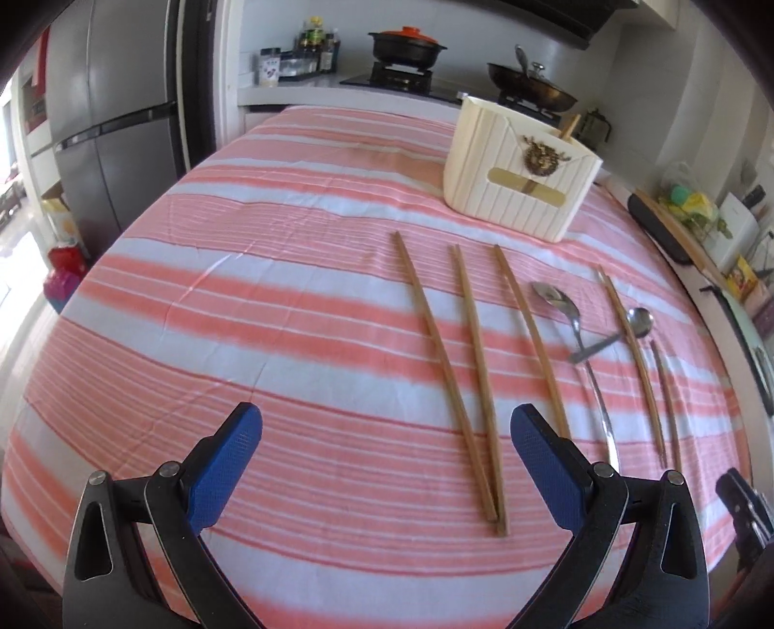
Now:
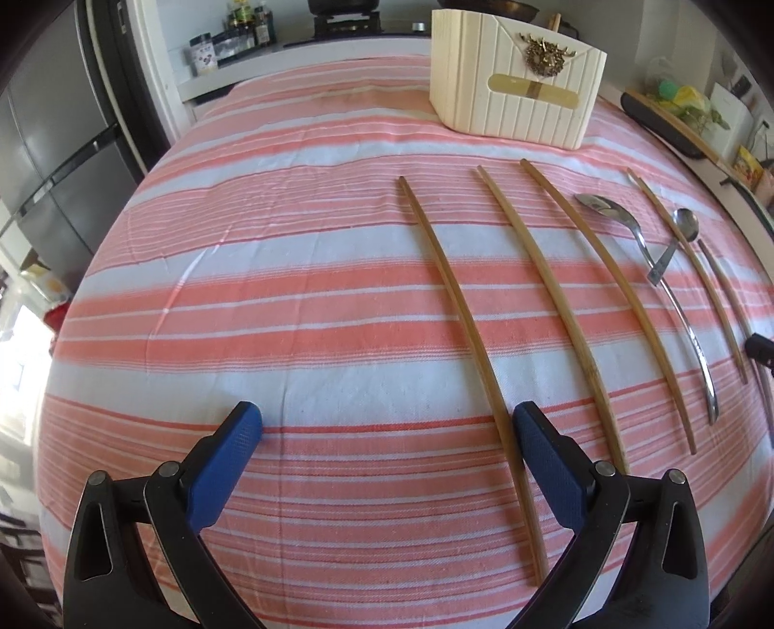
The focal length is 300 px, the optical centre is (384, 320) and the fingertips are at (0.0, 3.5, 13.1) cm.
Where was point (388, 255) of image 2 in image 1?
[361, 297]
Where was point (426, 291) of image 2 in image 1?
[380, 328]
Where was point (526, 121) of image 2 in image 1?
[514, 212]
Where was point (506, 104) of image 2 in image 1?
[499, 194]
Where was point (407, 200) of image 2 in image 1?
[390, 259]
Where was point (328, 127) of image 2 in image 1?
[350, 181]
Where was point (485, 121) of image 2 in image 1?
[478, 206]
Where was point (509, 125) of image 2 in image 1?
[498, 212]
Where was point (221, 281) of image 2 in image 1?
[238, 280]
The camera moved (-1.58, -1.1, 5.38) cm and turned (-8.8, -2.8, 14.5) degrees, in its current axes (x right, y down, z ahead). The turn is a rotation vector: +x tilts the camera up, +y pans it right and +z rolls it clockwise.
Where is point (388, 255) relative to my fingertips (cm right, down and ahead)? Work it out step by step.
Same point in image 1: (361, 297)
Lens distortion: small
Without the rotation = (361, 297) rotated by (8.8, 2.8, -14.5) degrees = (364, 255)
Parallax in x = 364 - 388 = -24 px
Pixels from centre = 364 - 384 = -20 px
Depth = (focal length * move right - pixels from centre * move ahead) / parallax = (300 * (-1.58) - (-20) * 5.38) / (-24) = (-474 - (-107.6)) / (-24) = -366.4 / (-24) = 15.3 cm
Right of the camera = (x - centre x) * depth / focal length = (388 - 384) * 15.3 / 300 = 0.2 cm
Down from the camera = (y - centre y) * depth / focal length = (255 - 320) * 15.3 / 300 = -3.3 cm
From the fingertips = (right, down, depth) - fingertips = (0.2, -3.3, 15.3) - (0.0, 3.5, 13.1) = (0.2, -6.8, 2.2) cm
Is that point where the fingertips would close? no
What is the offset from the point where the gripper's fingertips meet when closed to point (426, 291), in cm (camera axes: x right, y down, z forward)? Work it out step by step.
Same point in image 1: (380, 328)
Lens distortion: small
Without the rotation = (380, 328) rotated by (8.8, 2.8, -14.5) degrees = (391, 281)
Parallax in x = 391 - 426 = -35 px
Pixels from centre = 391 - 384 = 7 px
Depth = (focal length * move right - pixels from centre * move ahead) / parallax = (300 * (-1.58) - 7 * 5.38) / (-35) = (-474 - 37.66) / (-35) = -511.66 / (-35) = 14.6 cm
Right of the camera = (x - centre x) * depth / focal length = (426 - 384) * 14.6 / 300 = 2.0 cm
Down from the camera = (y - centre y) * depth / focal length = (291 - 320) * 14.6 / 300 = -1.4 cm
From the fingertips = (right, down, depth) - fingertips = (2.0, -1.4, 14.6) - (0.0, 3.5, 13.1) = (2.0, -4.9, 1.5) cm
Is that point where the fingertips would close? no
